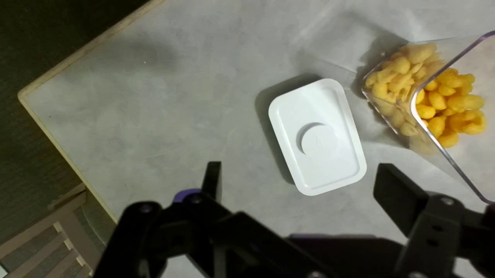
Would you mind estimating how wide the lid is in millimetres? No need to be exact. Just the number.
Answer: 105
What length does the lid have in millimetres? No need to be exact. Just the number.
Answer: 158
